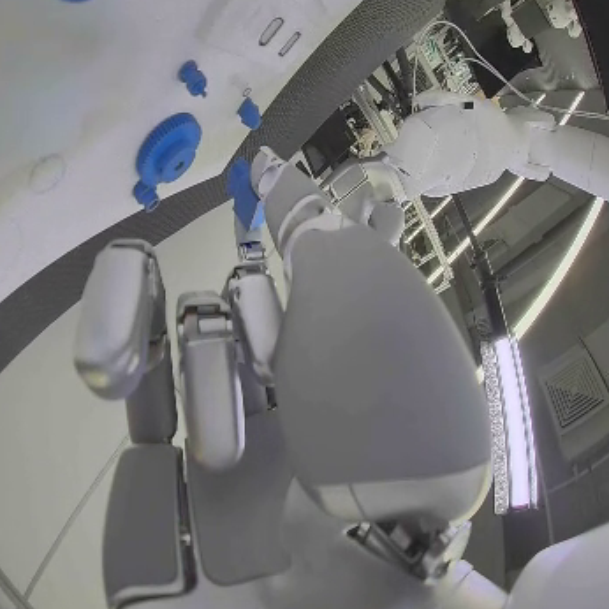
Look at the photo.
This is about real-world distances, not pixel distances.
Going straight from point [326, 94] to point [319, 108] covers fifty-five millimetres.
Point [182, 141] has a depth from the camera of one hundred sixty-four millimetres.
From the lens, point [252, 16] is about one hundred ten millimetres away.
